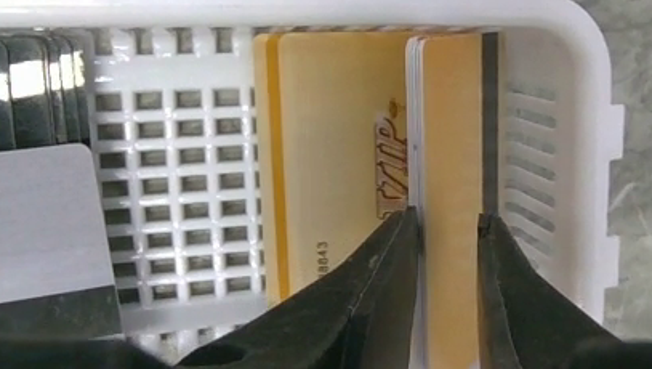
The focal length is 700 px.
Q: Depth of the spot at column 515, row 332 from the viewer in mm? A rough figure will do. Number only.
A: 81
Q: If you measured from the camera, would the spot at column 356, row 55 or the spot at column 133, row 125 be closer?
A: spot at column 356, row 55
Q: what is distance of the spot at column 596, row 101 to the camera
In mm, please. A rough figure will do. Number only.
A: 157
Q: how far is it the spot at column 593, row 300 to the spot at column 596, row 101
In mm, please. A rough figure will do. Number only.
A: 52
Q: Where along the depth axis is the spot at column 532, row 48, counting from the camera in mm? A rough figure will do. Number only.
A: 165
